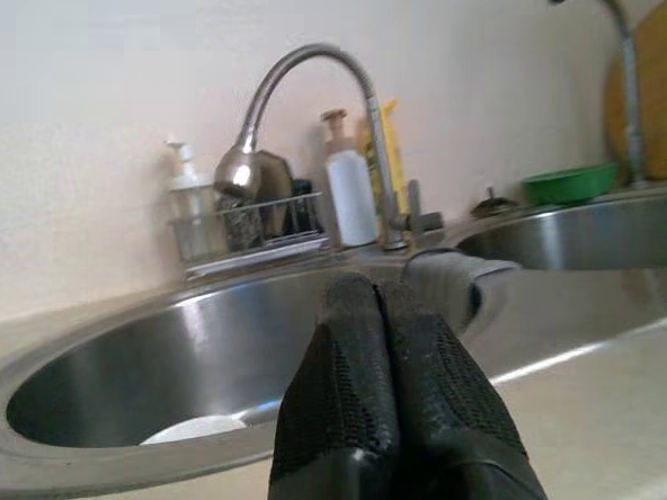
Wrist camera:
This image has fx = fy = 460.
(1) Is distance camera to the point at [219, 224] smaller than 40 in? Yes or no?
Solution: yes
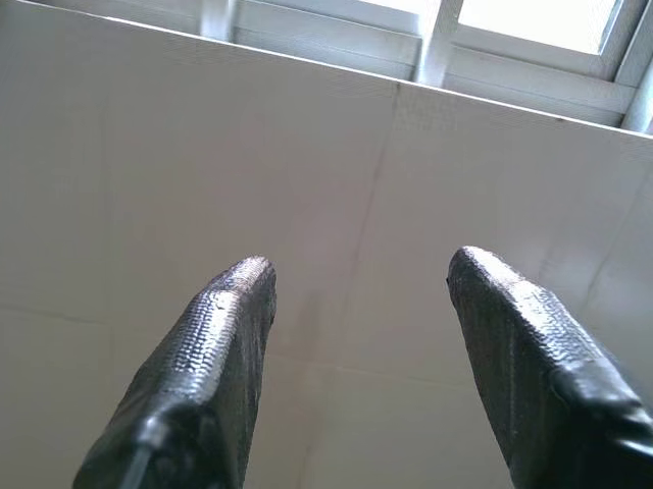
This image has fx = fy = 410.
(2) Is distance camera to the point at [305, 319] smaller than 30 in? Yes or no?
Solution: yes
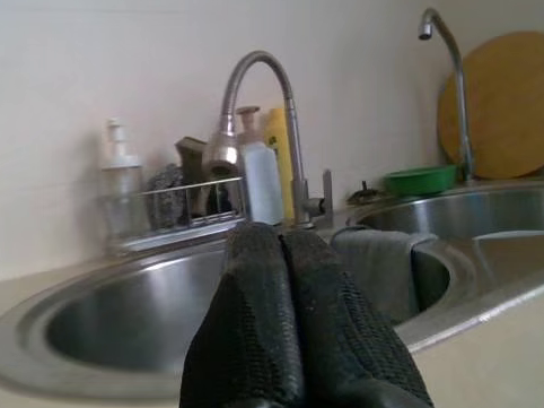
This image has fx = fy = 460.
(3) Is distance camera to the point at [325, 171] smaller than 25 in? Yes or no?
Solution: no
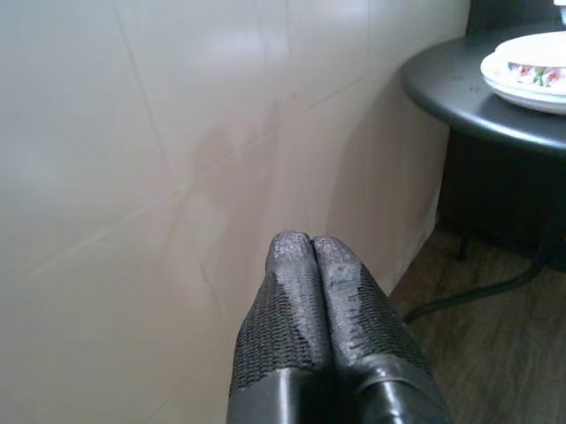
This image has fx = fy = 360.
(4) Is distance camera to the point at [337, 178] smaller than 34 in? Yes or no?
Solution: yes
